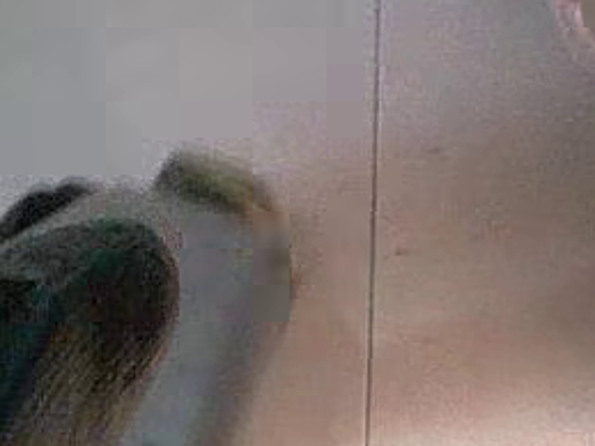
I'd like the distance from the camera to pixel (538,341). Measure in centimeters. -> 62.7 centimeters.
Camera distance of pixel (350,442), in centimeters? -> 63.7 centimeters.
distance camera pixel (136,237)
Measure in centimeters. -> 9.7 centimeters.
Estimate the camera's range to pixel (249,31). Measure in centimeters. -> 62.1 centimeters.
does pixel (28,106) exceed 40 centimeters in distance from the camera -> Yes.
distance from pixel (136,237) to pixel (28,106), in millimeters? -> 555 millimeters.
